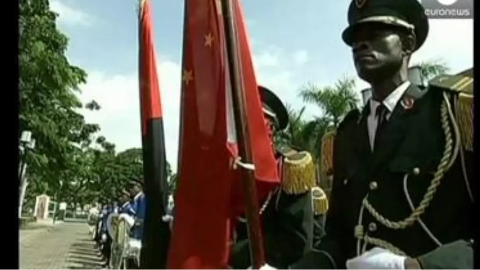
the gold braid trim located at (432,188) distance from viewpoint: 13.1 feet.
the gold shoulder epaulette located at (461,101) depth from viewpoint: 13.0 feet.
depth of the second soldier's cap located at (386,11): 13.4 feet.
